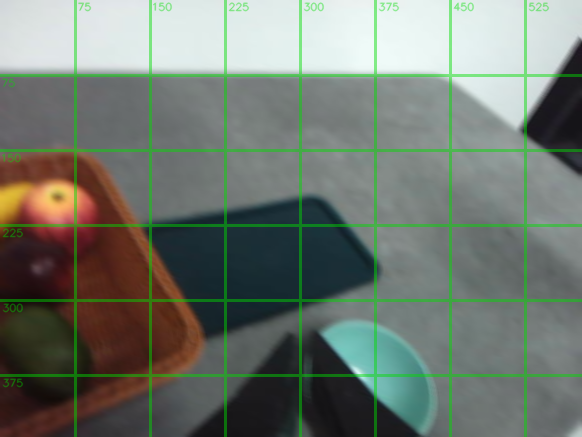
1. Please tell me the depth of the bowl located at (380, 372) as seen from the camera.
0.449 m
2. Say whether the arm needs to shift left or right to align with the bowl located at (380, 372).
right
